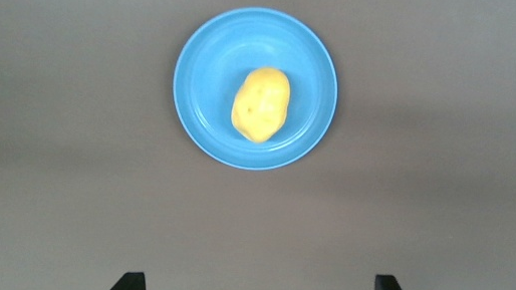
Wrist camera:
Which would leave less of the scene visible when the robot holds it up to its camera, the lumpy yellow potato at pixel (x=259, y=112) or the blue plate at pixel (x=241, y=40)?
The blue plate

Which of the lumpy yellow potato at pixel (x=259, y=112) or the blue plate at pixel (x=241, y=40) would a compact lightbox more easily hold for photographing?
The lumpy yellow potato

